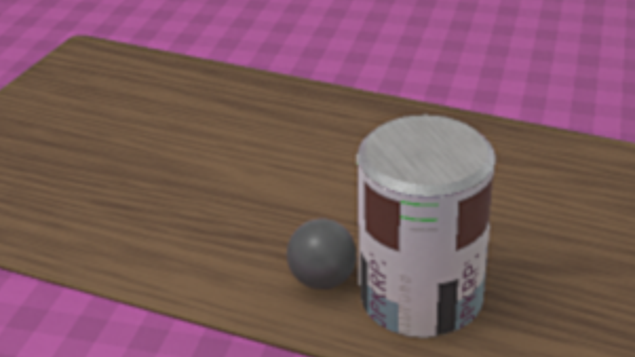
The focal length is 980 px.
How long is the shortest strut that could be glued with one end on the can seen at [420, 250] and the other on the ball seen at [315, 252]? About 0.4 centimetres
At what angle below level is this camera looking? About 36°
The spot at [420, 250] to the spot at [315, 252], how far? About 7.8 centimetres
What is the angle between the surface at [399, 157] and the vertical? About 90°
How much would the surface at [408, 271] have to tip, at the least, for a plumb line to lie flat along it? About 0°
